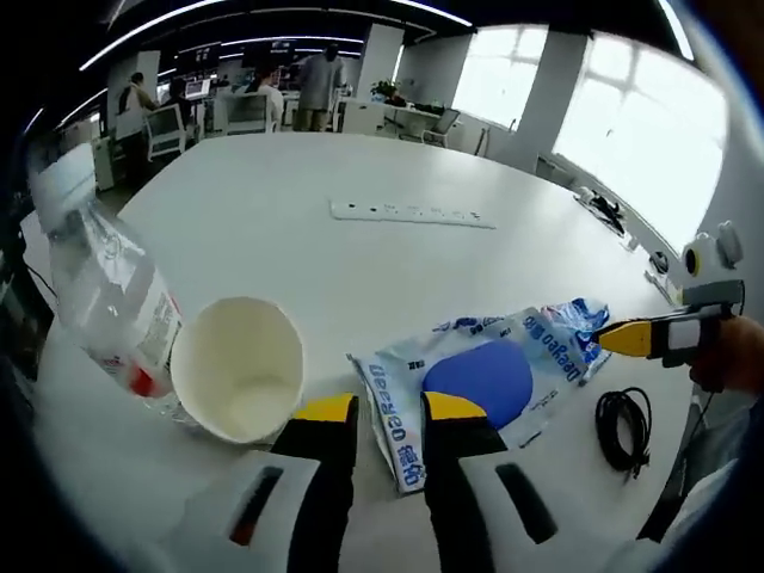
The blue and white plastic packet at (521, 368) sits 20.1 cm from the camera.
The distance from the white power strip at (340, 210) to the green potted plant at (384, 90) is 343.5 cm.
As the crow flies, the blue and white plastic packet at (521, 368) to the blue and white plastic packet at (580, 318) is 17.5 cm.
